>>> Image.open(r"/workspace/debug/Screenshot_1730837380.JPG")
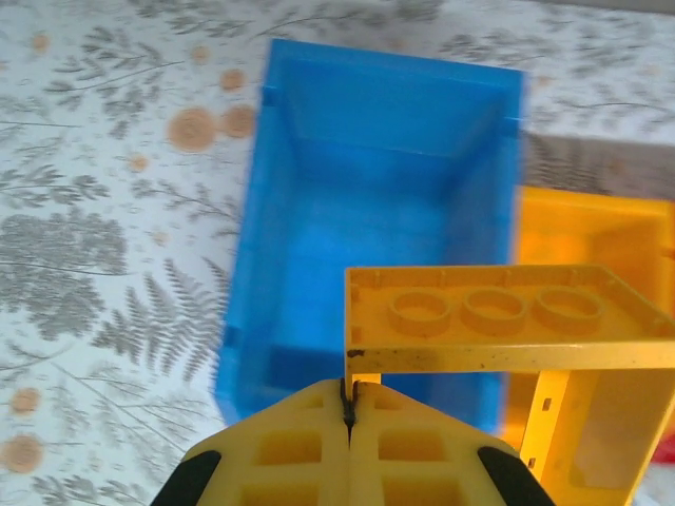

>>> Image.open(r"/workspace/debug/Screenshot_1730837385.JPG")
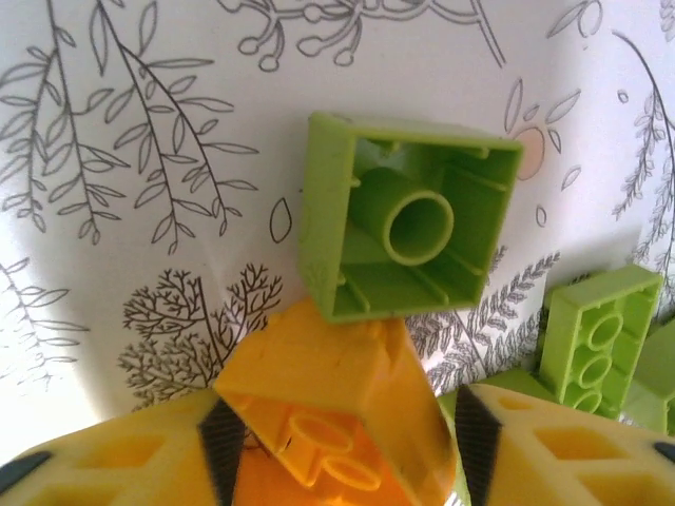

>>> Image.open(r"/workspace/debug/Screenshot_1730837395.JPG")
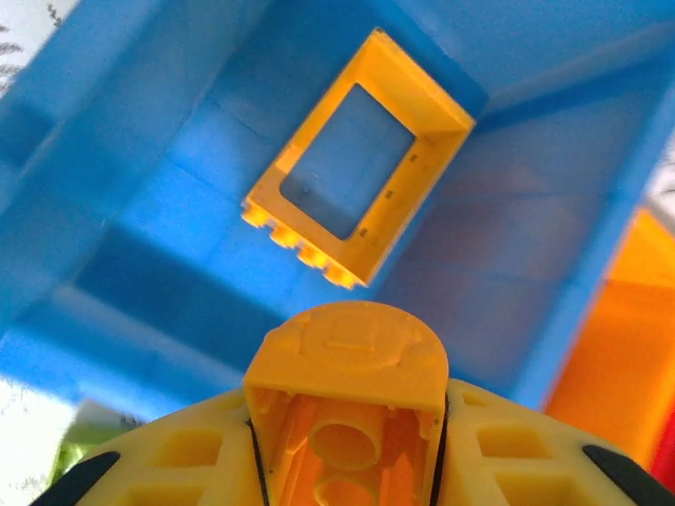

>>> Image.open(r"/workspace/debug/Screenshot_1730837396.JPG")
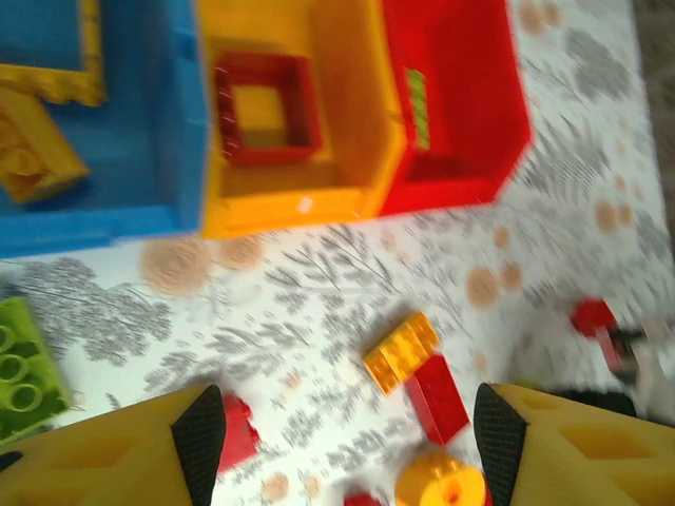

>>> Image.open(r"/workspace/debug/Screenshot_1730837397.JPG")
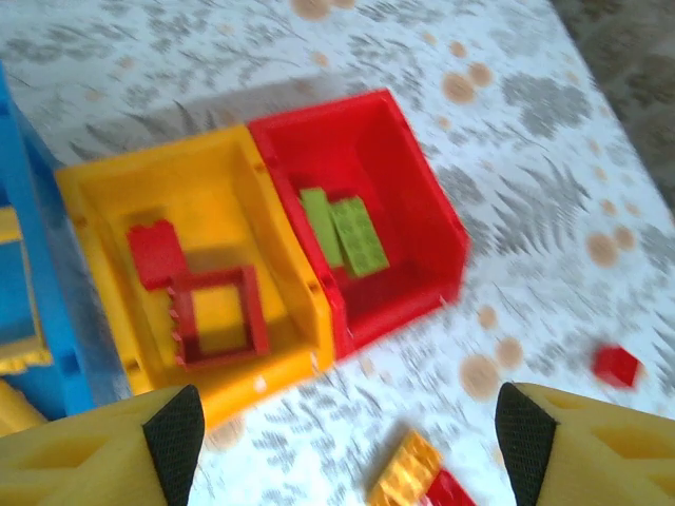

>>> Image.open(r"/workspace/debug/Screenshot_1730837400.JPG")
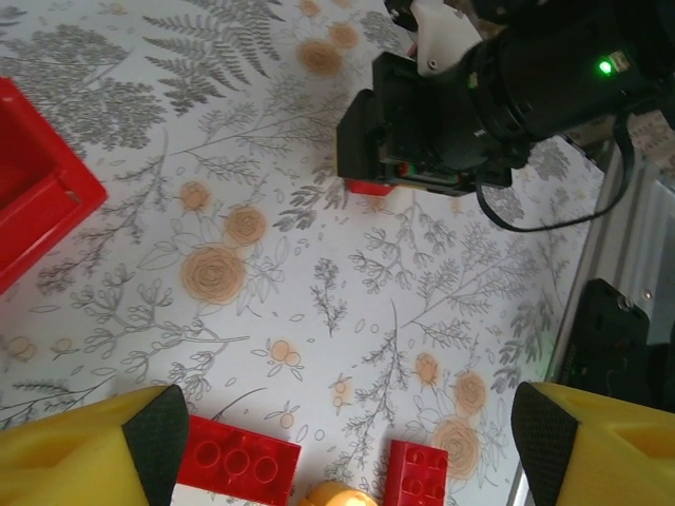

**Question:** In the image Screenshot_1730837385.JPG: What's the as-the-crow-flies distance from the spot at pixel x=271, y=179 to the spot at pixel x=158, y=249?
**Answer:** around 2.5 cm

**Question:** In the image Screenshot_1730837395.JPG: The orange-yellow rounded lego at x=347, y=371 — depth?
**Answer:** around 6.9 cm

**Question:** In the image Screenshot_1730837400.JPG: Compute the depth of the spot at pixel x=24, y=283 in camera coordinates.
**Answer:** around 22.6 cm

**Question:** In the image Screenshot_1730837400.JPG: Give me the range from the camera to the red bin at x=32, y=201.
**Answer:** around 20.1 cm

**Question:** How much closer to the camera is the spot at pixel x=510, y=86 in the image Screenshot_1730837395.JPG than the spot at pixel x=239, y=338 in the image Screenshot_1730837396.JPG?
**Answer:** 5.1 cm

